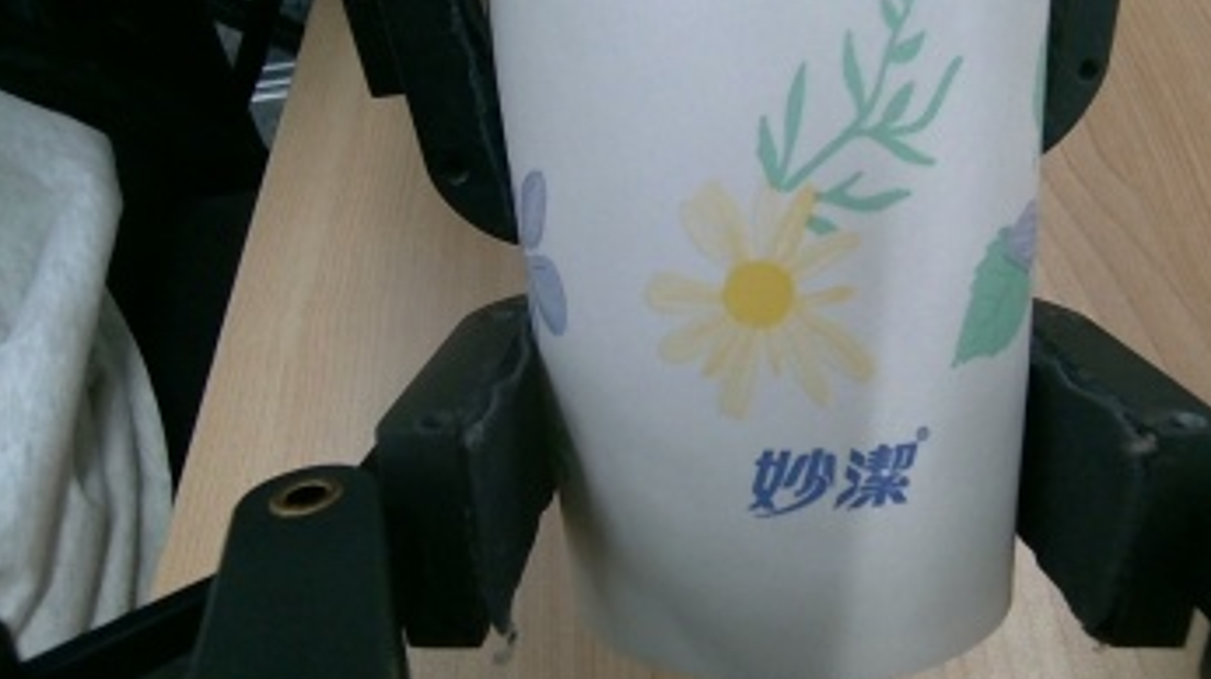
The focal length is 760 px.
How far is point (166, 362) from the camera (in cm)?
25.2
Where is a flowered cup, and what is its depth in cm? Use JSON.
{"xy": [771, 64], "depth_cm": 5.7}
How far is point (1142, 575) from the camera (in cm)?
6.9
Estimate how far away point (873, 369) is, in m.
0.07
